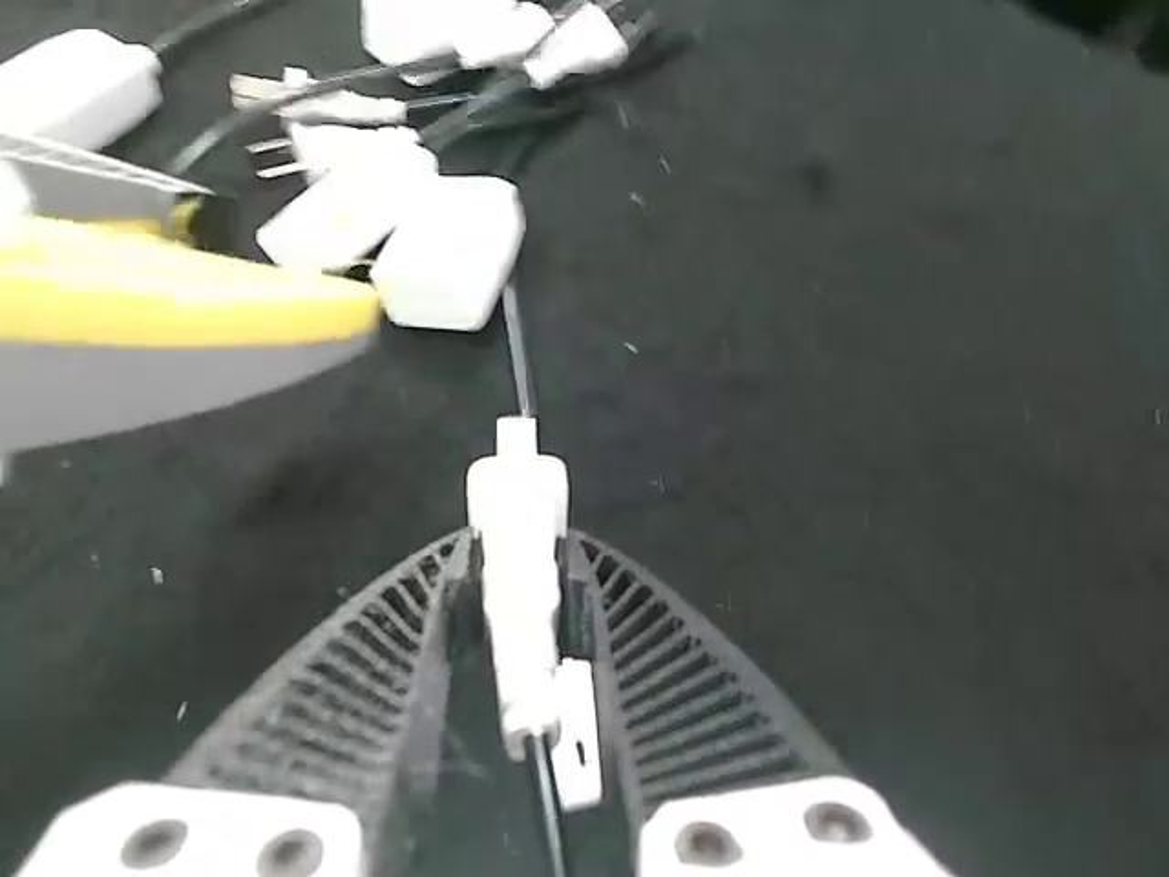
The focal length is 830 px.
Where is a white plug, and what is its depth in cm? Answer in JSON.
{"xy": [441, 274], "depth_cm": 23.1}
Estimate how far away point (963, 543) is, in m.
0.225
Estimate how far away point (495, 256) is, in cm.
24.1
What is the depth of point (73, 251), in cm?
10.1
